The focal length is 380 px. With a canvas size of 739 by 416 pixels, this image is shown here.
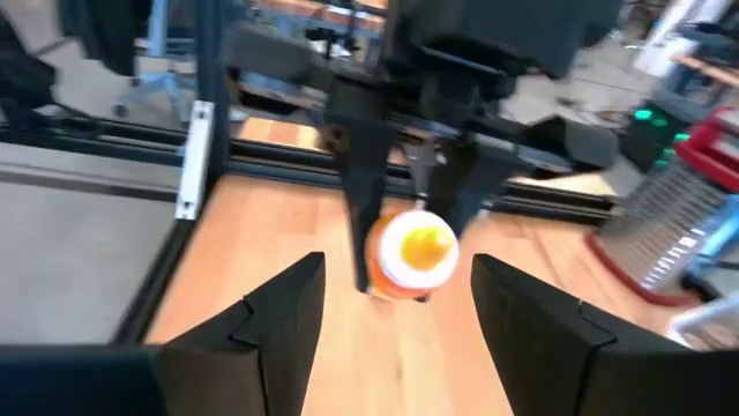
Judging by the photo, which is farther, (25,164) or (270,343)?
(25,164)

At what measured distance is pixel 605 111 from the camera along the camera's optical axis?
3.70m

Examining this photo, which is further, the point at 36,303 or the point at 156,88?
the point at 156,88

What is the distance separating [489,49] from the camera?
0.413 feet

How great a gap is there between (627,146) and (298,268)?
12.992 feet

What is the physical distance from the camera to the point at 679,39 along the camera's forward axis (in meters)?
3.31

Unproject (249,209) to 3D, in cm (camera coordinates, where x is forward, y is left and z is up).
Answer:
(50.4, 15.8, -0.6)

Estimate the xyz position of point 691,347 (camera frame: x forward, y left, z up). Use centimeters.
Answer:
(37.0, -32.1, -14.1)

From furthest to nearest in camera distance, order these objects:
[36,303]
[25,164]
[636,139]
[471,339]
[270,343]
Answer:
[636,139]
[25,164]
[36,303]
[471,339]
[270,343]

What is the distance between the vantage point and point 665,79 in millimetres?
3361

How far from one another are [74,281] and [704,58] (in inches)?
177.13

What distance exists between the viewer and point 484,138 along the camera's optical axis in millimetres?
178

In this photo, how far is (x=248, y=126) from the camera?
26.55 inches

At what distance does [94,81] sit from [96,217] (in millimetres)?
1310

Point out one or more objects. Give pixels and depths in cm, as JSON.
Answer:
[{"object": "bottle", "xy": [410, 250], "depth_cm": 13.1}]

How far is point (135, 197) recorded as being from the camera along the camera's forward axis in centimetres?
164.0

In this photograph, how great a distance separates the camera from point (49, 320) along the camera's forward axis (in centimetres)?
113.7

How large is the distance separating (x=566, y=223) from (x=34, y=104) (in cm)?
80.9
